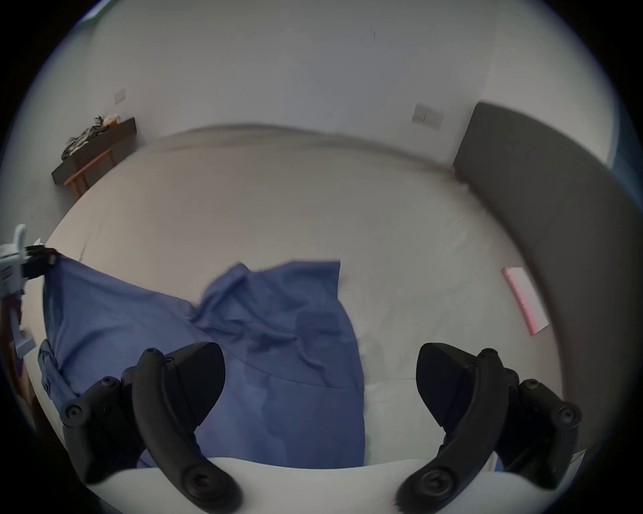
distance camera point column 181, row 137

Approximately 75.8 centimeters.

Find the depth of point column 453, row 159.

That's 87.2 centimeters.

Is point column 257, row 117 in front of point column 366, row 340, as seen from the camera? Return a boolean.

false

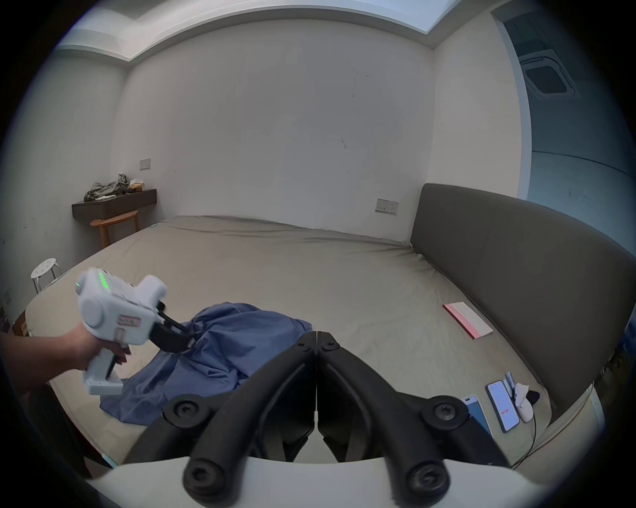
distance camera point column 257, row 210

Approximately 134.6 centimeters.

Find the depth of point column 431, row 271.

That's 96.2 centimeters.

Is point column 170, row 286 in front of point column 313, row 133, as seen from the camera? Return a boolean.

true

